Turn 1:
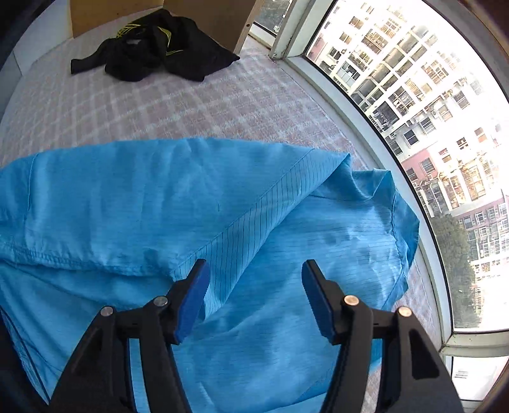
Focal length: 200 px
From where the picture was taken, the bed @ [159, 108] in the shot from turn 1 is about 9.3 inches away.
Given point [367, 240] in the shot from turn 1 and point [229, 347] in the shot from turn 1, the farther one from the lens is point [367, 240] in the shot from turn 1.
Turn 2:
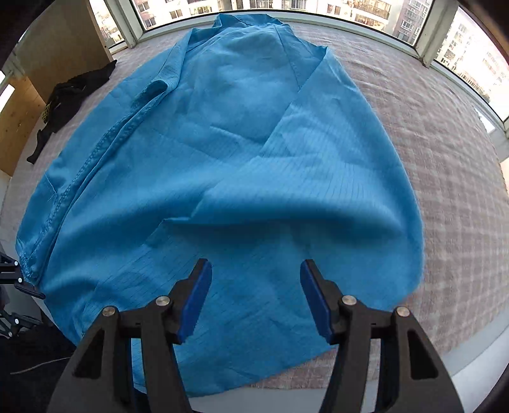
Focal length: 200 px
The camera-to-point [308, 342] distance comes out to 5.9 inches.
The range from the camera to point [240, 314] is 6.2 inches.
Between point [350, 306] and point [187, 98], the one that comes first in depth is point [350, 306].
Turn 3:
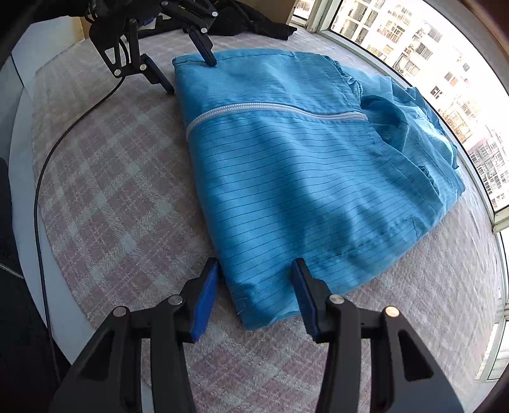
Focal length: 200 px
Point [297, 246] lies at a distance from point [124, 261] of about 5.0 inches.
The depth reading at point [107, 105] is 6.8 inches.
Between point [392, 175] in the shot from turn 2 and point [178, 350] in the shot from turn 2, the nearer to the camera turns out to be point [178, 350] in the shot from turn 2.
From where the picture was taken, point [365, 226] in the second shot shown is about 6.6 inches away.
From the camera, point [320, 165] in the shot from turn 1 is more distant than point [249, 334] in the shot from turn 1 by 2.2 inches.
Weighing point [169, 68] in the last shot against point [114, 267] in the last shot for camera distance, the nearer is point [114, 267] in the last shot.
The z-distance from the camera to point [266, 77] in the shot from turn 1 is 11.8 inches.
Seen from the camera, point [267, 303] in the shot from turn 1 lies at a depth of 7.3 inches.
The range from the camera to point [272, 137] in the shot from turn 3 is 5.4 inches.
